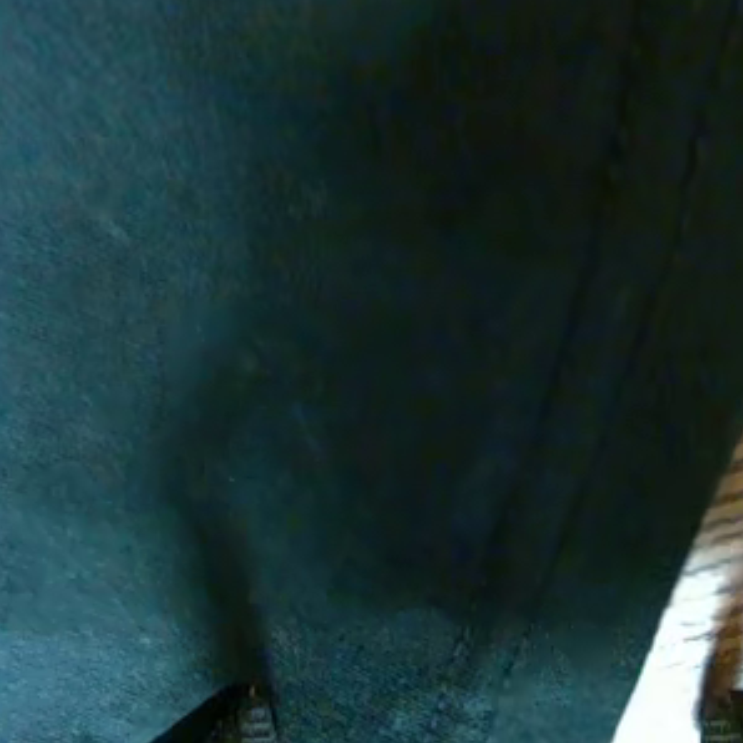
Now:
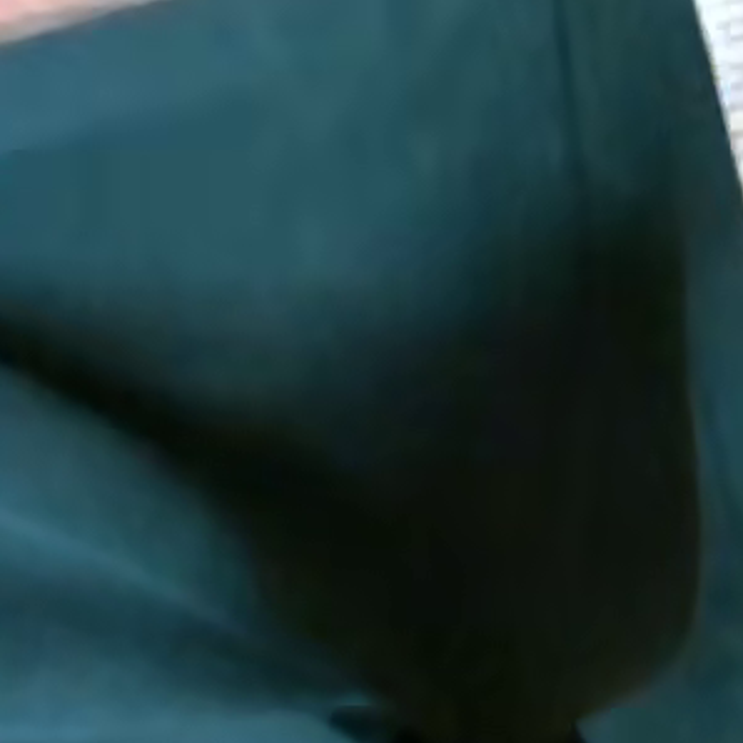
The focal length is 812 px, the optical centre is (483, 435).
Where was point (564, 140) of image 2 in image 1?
out of view
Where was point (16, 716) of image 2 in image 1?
out of view
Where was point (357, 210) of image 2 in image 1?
out of view
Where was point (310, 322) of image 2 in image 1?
out of view
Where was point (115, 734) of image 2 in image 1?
out of view
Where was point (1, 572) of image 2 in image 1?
out of view
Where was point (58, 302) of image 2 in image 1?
out of view
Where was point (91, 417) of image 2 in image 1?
out of view
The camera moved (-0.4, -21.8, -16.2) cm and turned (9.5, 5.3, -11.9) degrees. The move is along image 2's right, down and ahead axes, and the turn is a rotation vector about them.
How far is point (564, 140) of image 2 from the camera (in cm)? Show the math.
Match in image 1: out of view, so can't triangulate
Depth by eye: about 15.6 cm
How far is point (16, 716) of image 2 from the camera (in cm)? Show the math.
Match in image 1: out of view, so can't triangulate
Depth by eye: about 19.8 cm
